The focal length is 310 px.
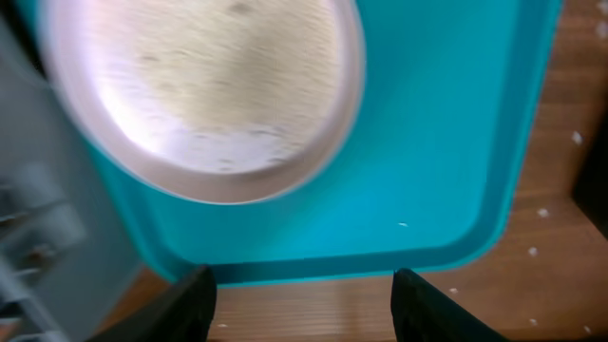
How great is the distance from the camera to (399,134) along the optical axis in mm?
227

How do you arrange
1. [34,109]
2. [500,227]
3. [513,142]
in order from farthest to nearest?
1. [500,227]
2. [513,142]
3. [34,109]

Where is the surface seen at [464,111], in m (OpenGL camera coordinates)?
(0.113, 0.043, -0.218)

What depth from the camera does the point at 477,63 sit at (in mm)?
202

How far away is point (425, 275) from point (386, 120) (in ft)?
0.549

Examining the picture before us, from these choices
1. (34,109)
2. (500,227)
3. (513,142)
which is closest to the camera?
(34,109)

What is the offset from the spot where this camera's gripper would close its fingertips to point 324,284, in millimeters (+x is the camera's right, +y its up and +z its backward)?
(20, -79, -212)

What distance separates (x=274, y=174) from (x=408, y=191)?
109 mm

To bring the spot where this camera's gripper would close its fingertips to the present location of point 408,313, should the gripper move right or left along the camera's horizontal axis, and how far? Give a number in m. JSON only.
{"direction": "right", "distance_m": 0.029}

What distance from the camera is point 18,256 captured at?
0.167 meters

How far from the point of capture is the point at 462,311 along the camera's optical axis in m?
0.067

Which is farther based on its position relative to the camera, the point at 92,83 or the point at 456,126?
the point at 456,126

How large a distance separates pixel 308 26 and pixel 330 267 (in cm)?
19.9

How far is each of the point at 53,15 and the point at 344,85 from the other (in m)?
0.173

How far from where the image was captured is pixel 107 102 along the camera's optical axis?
209 millimetres

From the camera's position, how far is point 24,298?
6.67 inches

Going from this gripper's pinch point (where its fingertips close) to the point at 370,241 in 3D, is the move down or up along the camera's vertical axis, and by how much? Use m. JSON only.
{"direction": "down", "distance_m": 0.028}

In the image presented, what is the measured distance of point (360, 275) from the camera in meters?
0.277

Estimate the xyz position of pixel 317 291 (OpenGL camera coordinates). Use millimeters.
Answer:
(13, -121, -312)

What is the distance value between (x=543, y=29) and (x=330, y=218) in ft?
0.628

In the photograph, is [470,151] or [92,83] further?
[470,151]

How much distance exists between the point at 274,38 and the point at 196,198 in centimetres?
12.7

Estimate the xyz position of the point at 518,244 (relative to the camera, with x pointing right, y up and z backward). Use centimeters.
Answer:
(19.4, -6.6, -27.9)

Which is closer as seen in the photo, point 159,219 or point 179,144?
point 179,144

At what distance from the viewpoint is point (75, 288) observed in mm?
200

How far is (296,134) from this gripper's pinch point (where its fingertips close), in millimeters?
139

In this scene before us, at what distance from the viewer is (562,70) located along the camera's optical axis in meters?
0.205
